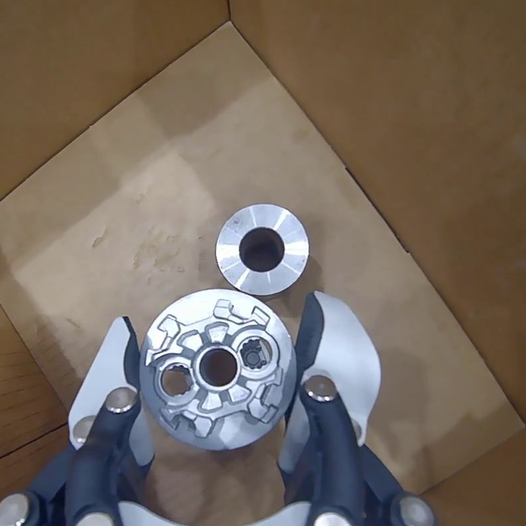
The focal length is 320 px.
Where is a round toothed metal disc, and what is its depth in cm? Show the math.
Pixel: (217, 369)
Opposite edges: (218, 289), (218, 449)
Apparent size = 449 - 289 = 160 px
Real size ≈ 5.4 cm
Distance = focal length × real size / apparent size = 320 × 5.4 / 160 = 10.8 cm
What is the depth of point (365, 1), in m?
0.09
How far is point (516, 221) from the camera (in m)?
0.10
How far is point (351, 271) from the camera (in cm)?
17.4
